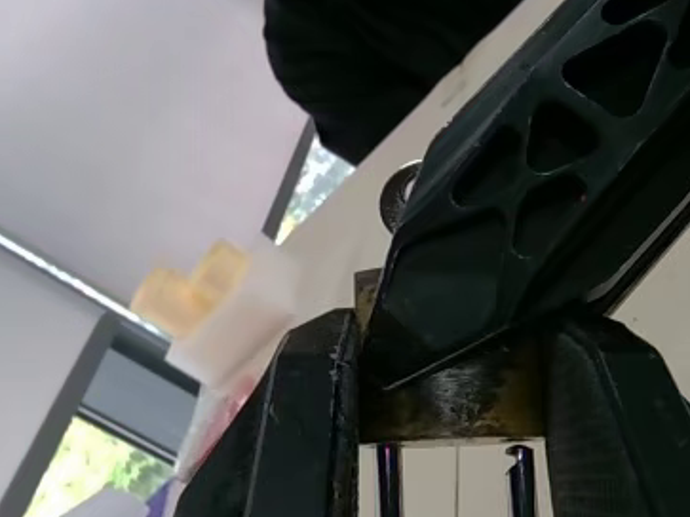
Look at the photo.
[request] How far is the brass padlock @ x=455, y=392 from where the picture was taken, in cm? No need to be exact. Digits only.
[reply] 9
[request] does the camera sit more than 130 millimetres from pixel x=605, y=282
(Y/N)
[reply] N
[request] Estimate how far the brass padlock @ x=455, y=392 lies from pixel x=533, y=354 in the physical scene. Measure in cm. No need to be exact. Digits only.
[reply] 1
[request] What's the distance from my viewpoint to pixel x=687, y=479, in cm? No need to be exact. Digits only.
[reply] 6
